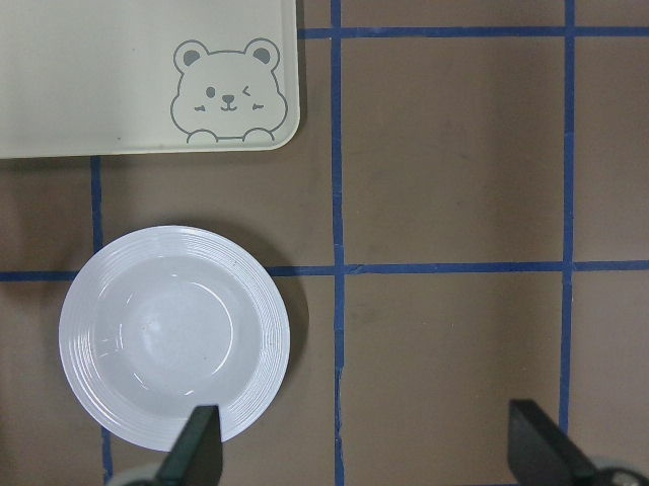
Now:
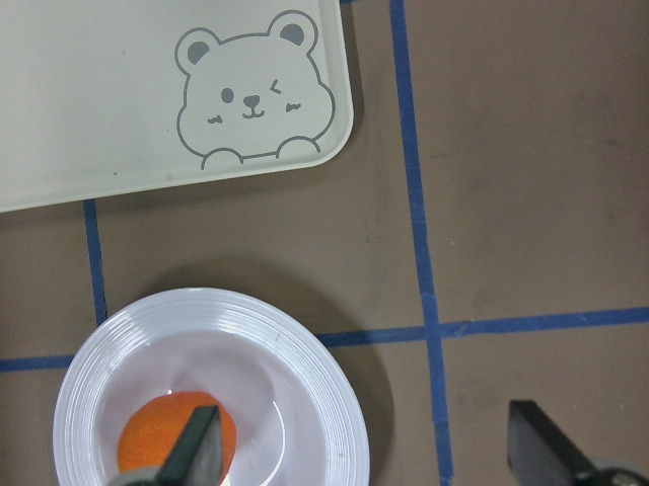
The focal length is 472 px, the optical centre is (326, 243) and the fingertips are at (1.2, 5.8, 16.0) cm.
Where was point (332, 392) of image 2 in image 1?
[269, 302]
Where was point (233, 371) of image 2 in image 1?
[199, 287]
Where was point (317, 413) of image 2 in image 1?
[257, 316]
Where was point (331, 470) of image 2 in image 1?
[262, 354]
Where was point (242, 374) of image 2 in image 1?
[206, 289]
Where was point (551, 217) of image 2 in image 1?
[421, 200]
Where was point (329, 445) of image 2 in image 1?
[263, 337]
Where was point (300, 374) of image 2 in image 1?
[248, 289]
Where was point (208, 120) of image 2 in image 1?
[194, 108]
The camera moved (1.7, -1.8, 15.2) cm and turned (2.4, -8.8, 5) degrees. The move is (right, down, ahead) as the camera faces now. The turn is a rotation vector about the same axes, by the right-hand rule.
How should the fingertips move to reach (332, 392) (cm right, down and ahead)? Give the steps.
Same point in image 1: (269, 302)
Lens distortion: small
Without the rotation = (269, 302) rotated by (-2.4, 8.8, -5) degrees = (348, 323)
Parallax in y = 323 − 392 = -69 px
Pixels from centre = 323 − 243 = 80 px
Depth = (focal length × move down − pixels from centre × move ahead) ÷ parallax = (472 × (-1.8) − 80 × 15.2) ÷ (-69) = (-849.6 − 1216) ÷ (-69) = -2065.6 ÷ (-69) = 29.9 cm
Right of the camera = (x − centre x) × depth ÷ focal length = (332 − 326) × 29.9 ÷ 472 = 0.4 cm
Down from the camera = (y − centre y) × depth ÷ focal length = (392 − 243) × 29.9 ÷ 472 = 9.4 cm
Offset = (right, down, depth) − fingertips = (0.4, 9.4, 29.9) − (1.2, 5.8, 16.0) = (-0.8, 3.6, 13.9) cm
Between the fingers? no
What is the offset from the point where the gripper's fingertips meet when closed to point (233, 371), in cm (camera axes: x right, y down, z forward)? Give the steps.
Same point in image 1: (199, 287)
Lens distortion: small
Without the rotation = (199, 287) rotated by (-2.4, 8.8, -5) degrees = (279, 313)
Parallax in y = 313 − 371 = -58 px
Pixels from centre = 313 − 243 = 70 px
Depth = (focal length × move down − pixels from centre × move ahead) ÷ parallax = (472 × (-1.8) − 70 × 15.2) ÷ (-58) = (-849.6 − 1064) ÷ (-58) = -1913.6 ÷ (-58) = 33.0 cm
Right of the camera = (x − centre x) × depth ÷ focal length = (233 − 326) × 33.0 ÷ 472 = -6.5 cm
Down from the camera = (y − centre y) × depth ÷ focal length = (371 − 243) × 33.0 ÷ 472 = 8.9 cm
Offset = (right, down, depth) − fingertips = (-6.5, 8.9, 33.0) − (1.2, 5.8, 16.0) = (-7.7, 3.1, 17.0) cm
Between the fingers? no
